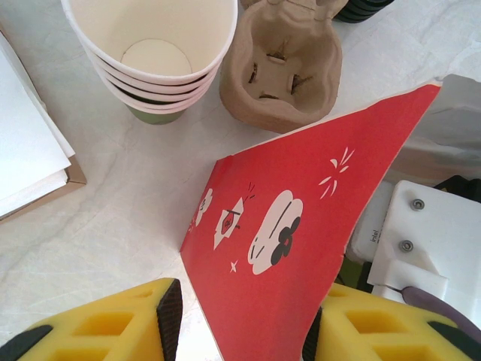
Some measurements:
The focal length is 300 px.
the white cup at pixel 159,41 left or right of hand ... left
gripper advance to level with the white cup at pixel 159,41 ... 21.0 centimetres
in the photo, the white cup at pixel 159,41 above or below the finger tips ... above
